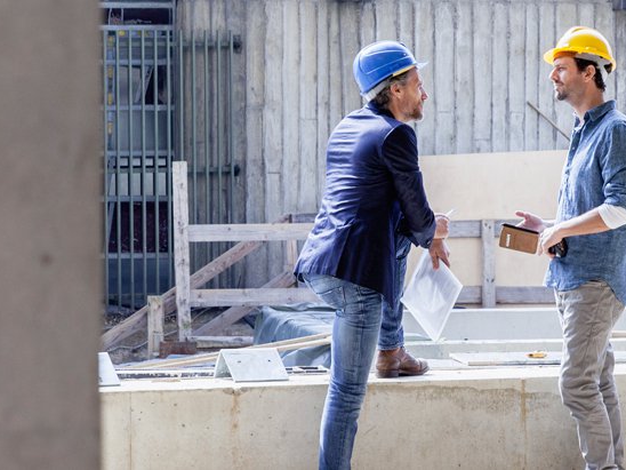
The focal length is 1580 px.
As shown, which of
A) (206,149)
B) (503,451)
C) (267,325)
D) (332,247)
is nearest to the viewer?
(332,247)

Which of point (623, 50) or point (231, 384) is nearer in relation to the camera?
point (231, 384)

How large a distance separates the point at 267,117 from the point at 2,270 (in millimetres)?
12943

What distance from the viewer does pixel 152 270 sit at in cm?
1447

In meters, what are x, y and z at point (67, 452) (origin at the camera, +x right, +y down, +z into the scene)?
(-0.24, 0.21, 1.51)

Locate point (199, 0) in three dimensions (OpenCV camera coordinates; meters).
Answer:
(-1.03, -2.13, 14.33)

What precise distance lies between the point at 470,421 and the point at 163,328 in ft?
22.2

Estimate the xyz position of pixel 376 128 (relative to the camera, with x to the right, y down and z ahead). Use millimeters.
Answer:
(190, -319, 4749)

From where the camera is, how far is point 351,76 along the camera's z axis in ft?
46.5

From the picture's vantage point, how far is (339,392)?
4934mm

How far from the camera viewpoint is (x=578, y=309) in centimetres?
503

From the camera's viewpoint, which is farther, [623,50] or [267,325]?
[623,50]

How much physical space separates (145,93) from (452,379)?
9.14 m

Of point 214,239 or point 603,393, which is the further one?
point 214,239

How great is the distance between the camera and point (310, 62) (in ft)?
47.1

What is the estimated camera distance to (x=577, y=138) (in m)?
5.22

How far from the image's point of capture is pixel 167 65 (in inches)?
561

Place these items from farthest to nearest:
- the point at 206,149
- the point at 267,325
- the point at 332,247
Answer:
the point at 206,149 > the point at 267,325 > the point at 332,247

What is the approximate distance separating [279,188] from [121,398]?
921cm

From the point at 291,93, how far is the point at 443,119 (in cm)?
144

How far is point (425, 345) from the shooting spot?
26.7 feet

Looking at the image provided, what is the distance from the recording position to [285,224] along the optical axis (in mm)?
11218

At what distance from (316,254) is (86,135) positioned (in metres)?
3.32
